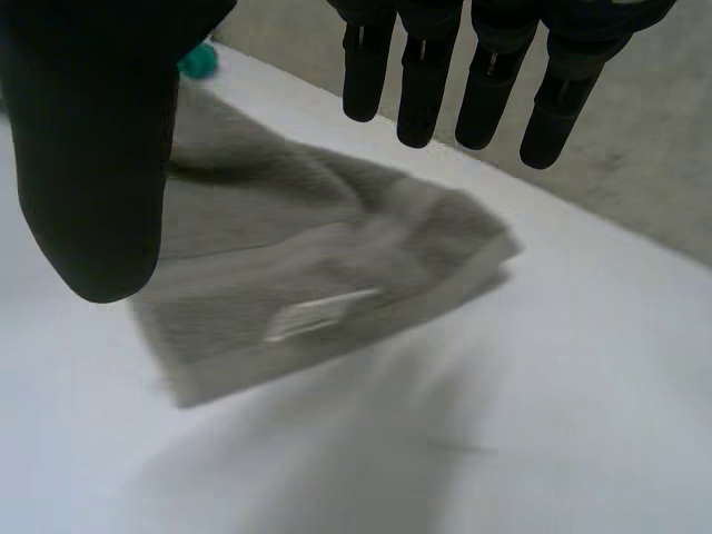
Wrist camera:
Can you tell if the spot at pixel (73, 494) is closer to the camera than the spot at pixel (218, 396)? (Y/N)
Y
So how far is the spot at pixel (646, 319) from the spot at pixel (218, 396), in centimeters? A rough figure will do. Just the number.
36
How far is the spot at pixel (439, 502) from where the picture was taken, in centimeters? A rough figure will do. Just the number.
19
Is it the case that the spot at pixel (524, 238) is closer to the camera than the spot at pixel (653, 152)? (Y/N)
Y
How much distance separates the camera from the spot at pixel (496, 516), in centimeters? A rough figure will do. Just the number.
19
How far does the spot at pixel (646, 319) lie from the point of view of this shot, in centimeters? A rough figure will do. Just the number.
37
